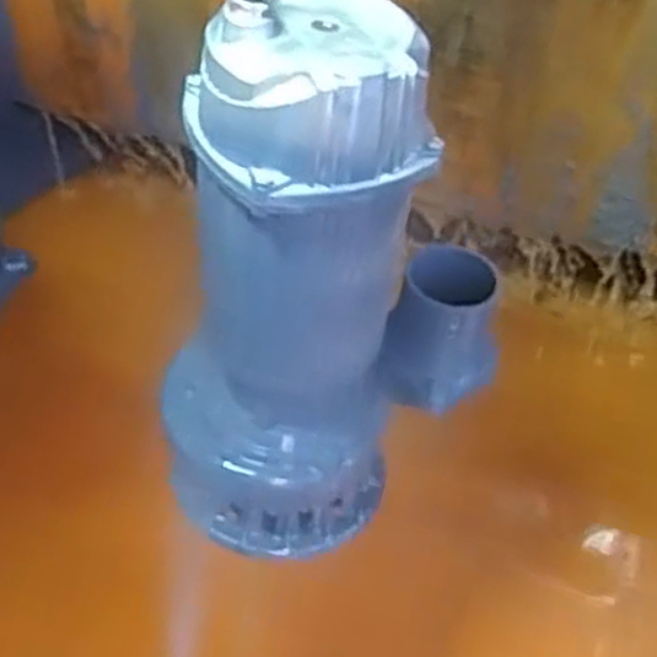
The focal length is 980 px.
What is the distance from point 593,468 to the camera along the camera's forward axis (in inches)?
54.16

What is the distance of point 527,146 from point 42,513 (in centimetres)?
84.7

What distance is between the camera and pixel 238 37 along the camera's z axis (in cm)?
48.3

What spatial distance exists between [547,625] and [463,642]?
4.21 inches

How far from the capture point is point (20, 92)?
1.673 m

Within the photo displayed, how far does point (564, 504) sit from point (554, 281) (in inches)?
17.64

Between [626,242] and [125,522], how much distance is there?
809 millimetres

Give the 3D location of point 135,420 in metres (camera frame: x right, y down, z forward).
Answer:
(-0.296, 0.140, 1.516)

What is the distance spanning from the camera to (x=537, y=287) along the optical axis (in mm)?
1656

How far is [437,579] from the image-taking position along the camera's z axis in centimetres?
129.9

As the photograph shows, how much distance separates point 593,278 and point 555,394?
24.3 centimetres

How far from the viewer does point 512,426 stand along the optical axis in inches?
55.60

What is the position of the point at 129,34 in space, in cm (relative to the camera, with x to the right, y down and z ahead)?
(-31.9, -47.3, 155.0)

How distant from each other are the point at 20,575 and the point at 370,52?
41.36 inches

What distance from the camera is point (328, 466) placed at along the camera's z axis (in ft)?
2.189

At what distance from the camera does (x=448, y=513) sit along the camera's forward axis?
52.42 inches

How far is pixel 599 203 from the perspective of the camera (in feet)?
4.342

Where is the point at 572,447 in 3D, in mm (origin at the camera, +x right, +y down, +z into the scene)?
(347, 167, 1399)
